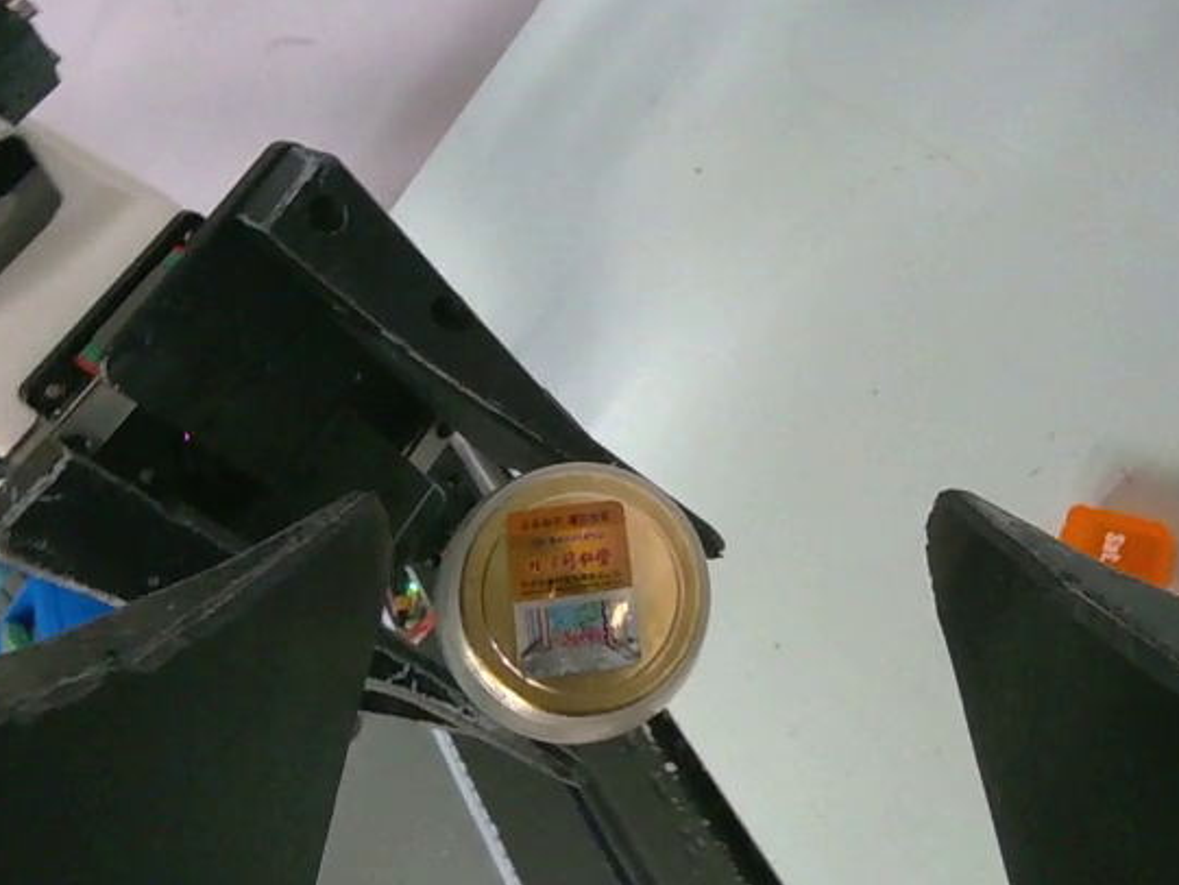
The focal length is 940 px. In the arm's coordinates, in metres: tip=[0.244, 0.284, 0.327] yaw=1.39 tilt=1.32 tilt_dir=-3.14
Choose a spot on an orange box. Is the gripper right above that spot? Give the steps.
Orange box: at (1112, 537)
Spot straight below the gripper: (658, 508)
Gap right in the picture ≈ 0.024 m
Gap up in the picture ≈ 0.048 m, after correcting for the viewing angle (in raw pixels, the point is below the landing spot)
Picture right, in the arm's axes = (cos(yaw), sin(yaw)) = (cos(1.39), sin(1.39)) = (0.180, 0.984)
Picture up, in the arm's axes = (-sin(yaw), cos(yaw)) = (-0.984, 0.180)
Move = gap right * picture right + gap up * picture up = 0.024 * (0.180, 0.984) + 0.048 * (-0.984, 0.180) = (-0.043, 0.032) m
Goal = tip + move = (0.244, 0.284) + (-0.043, 0.032) = (0.201, 0.316) m
Length of the move = sqrt((-0.043)^2 + 0.032^2) = 0.054 m
Lined up (within 0.02 m)? 0.054 >= 0.02, so no
